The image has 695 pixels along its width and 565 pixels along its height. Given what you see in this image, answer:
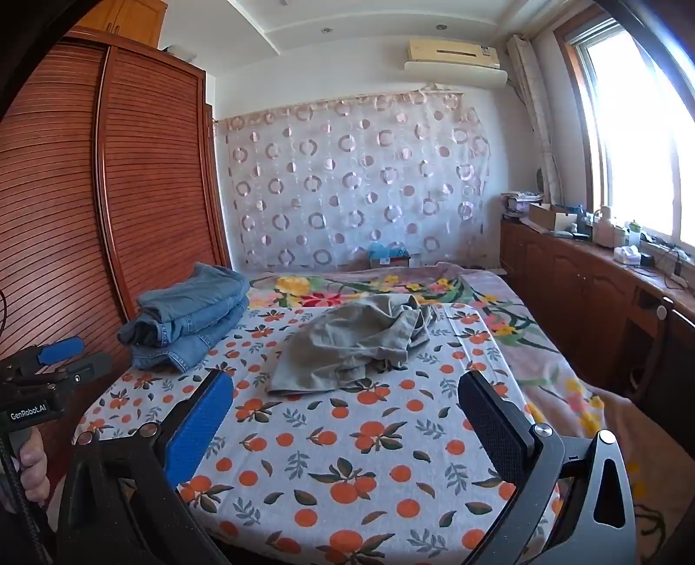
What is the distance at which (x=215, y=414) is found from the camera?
0.286 ft

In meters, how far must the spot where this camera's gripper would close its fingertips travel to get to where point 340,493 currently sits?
0.14

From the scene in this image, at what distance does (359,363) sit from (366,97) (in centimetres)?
221.8

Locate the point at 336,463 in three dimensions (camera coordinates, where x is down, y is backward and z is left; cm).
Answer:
(15.1, -21.0, 0.8)

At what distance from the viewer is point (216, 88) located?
1.80 metres

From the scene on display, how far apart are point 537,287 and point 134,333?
6.625ft

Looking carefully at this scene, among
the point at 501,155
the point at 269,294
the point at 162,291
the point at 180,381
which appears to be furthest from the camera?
the point at 501,155

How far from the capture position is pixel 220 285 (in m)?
0.49

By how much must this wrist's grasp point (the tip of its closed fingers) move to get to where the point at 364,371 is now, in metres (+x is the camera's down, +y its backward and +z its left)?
(0.060, -0.204, -0.023)

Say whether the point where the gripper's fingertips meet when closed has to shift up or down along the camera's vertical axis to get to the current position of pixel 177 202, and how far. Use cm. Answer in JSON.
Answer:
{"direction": "up", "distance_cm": 48.4}

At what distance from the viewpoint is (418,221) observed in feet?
6.81

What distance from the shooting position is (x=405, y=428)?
240 millimetres

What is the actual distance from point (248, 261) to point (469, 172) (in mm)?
2101

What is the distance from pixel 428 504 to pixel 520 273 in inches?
80.32

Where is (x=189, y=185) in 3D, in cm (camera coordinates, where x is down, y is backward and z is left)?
(-56.1, -111.1, 78.8)

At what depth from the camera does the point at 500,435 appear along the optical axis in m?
0.07

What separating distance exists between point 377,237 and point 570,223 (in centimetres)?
151.7

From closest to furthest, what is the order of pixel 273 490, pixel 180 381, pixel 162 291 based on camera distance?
pixel 273 490 → pixel 180 381 → pixel 162 291

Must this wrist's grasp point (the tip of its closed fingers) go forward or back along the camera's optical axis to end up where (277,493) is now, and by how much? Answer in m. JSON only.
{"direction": "forward", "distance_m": 0.050}

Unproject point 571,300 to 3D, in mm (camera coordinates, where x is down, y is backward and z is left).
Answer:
(23, -1110, -1274)

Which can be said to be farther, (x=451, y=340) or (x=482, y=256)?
(x=482, y=256)

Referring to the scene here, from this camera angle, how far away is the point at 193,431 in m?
0.07

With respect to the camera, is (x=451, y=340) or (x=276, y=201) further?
(x=276, y=201)

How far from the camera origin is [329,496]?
6.96 inches

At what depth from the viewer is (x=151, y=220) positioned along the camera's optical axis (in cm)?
88.0

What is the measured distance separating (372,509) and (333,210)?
215.8 centimetres

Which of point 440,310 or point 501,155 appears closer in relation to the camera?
point 440,310
